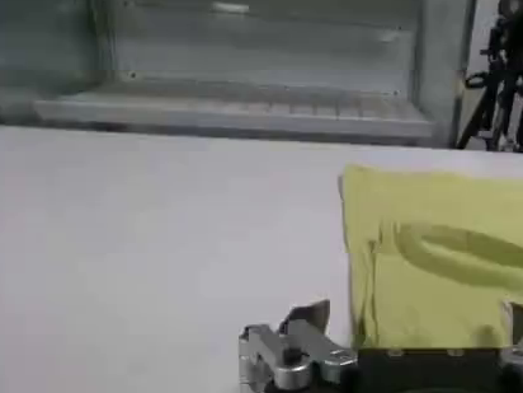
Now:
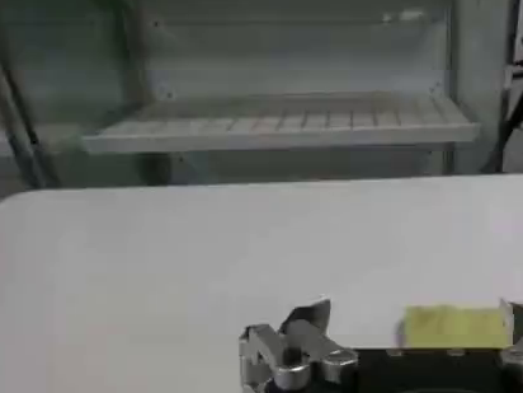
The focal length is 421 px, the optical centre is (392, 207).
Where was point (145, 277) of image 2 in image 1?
[91, 194]
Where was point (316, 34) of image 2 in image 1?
[287, 30]
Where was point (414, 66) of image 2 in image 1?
[380, 70]
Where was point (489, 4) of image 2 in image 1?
[450, 11]
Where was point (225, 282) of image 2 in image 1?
[170, 202]
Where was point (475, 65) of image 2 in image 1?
[435, 69]
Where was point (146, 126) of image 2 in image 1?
[106, 99]
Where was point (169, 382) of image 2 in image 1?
[106, 261]
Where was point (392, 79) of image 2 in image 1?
[358, 80]
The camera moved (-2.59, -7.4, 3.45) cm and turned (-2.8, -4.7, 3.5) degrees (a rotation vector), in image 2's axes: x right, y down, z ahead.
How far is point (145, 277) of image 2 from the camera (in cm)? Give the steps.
Match in image 1: (91, 194)
Lens distortion: small
Corrected for the turn = (91, 194) rotated by (2.8, 4.7, -3.5) degrees = (139, 191)
Parallax in y = 191 - 277 = -86 px
Pixels from centre = 191 - 207 = -16 px
Depth = (focal length * move down - pixels from centre * move ahead) / parallax = (421 * (-7.4) - (-16) * 3.45) / (-86) = (-3115.4 - (-55.2)) / (-86) = -3060.2 / (-86) = 35.6 cm
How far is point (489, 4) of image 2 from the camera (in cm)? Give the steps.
Match in image 1: (450, 11)
Lens distortion: small
Corrected for the turn = (450, 11) rotated by (2.8, 4.7, -3.5) degrees = (474, -22)
Parallax in y = -22 - 4 = -26 px
Pixels from centre = -22 - 207 = -229 px
Depth = (focal length * move down - pixels from centre * move ahead) / parallax = (421 * (-7.4) - (-229) * 3.45) / (-26) = (-3115.4 - (-790.05)) / (-26) = -2325.35 / (-26) = 89.4 cm
